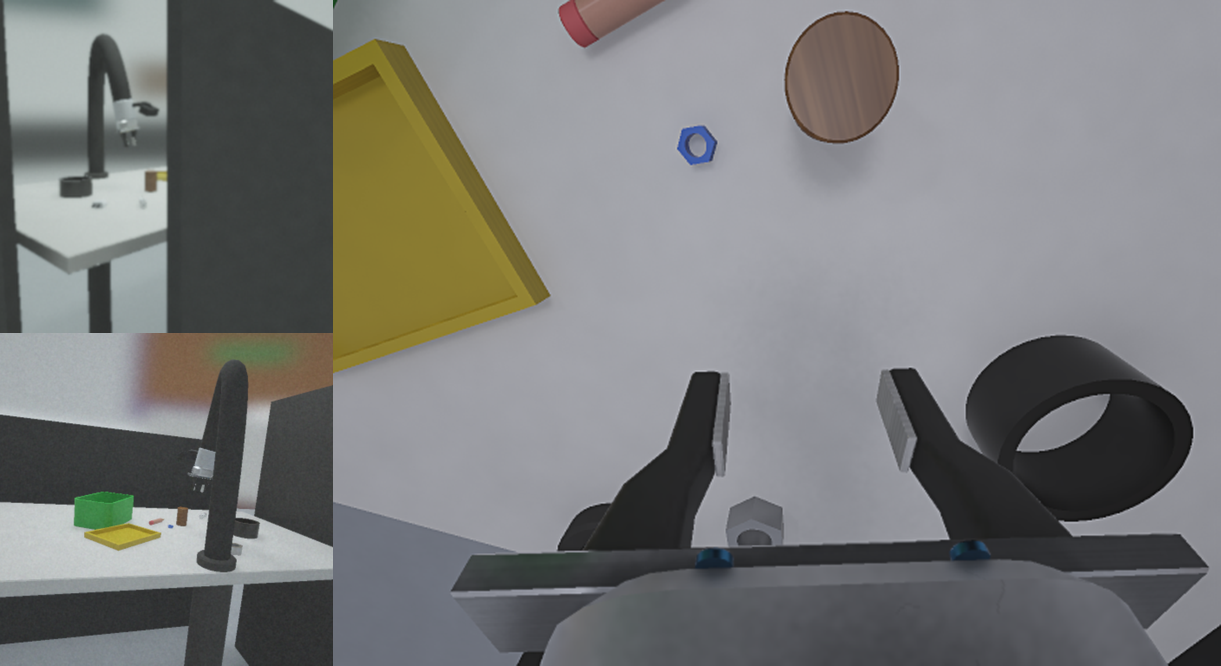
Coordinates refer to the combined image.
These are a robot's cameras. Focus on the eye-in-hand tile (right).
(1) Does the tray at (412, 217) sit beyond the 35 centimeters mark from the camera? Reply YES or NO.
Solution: NO
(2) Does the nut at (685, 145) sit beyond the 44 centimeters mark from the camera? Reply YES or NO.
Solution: NO
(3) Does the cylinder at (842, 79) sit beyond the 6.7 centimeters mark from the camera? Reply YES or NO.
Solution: YES
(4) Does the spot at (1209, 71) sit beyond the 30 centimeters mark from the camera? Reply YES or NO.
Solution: NO
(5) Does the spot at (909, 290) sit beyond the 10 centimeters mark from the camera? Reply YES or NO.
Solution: YES
